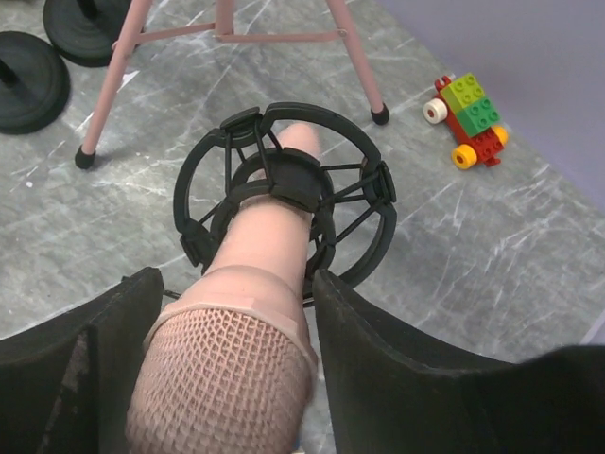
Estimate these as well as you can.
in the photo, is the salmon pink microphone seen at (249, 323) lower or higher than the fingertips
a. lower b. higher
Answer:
a
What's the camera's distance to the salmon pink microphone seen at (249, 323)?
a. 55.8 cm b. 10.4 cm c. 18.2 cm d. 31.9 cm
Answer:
b
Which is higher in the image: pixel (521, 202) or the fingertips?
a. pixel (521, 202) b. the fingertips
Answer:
a
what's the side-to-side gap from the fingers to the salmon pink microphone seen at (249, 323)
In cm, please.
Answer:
right 0.6 cm
